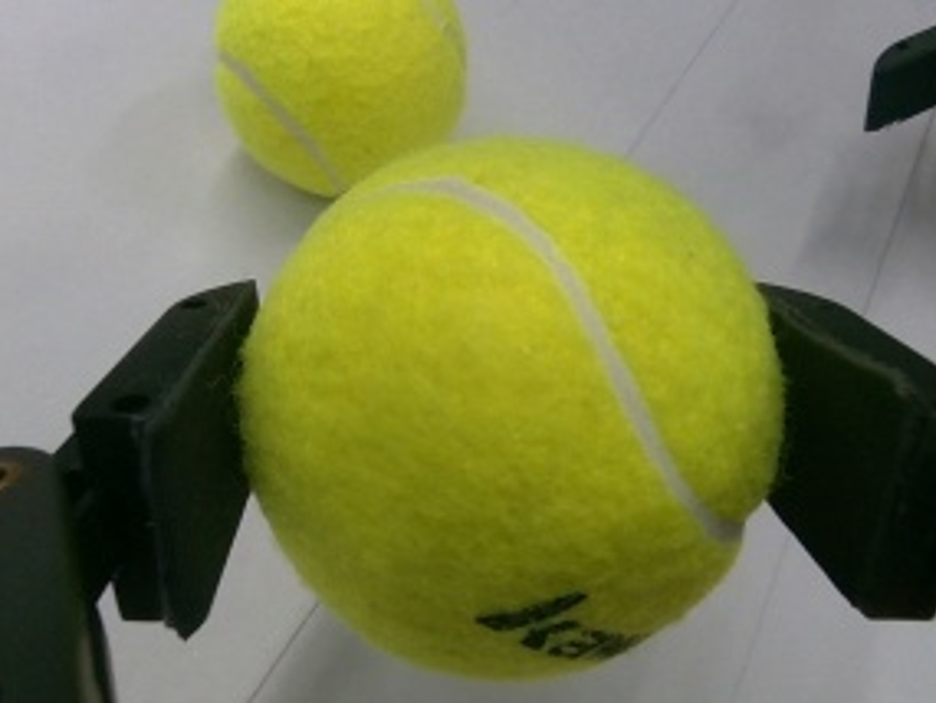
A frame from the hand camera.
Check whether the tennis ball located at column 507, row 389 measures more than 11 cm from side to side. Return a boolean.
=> false
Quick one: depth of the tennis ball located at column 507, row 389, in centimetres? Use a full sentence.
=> The z-distance from the camera to the tennis ball located at column 507, row 389 is 7.2 cm.
